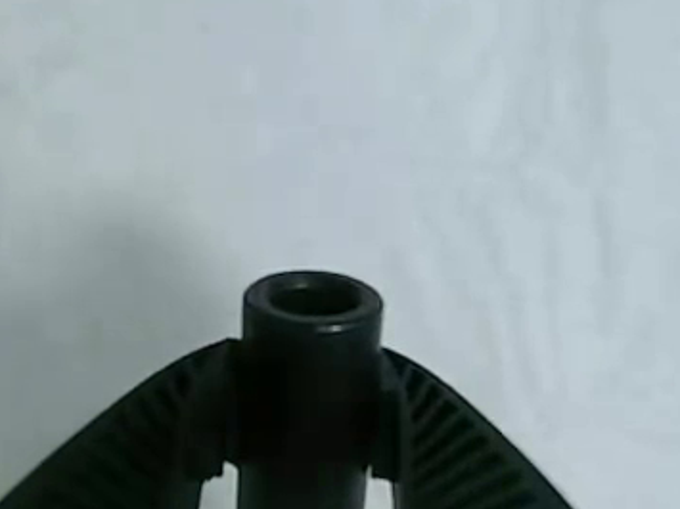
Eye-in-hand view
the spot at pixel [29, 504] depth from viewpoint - 0.10 meters
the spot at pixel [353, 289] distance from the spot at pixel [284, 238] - 0.04 meters
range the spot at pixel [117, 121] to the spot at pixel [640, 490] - 0.12 meters
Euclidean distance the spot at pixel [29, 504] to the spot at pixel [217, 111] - 0.09 meters
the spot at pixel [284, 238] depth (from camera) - 0.17 meters
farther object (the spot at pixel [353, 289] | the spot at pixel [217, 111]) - the spot at pixel [217, 111]
